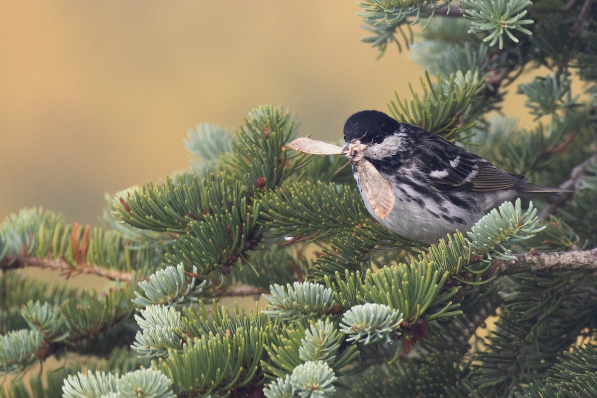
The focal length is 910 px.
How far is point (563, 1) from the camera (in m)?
0.55
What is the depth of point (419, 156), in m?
0.59
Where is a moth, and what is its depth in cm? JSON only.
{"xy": [362, 169], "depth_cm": 49.4}
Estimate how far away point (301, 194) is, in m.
0.48
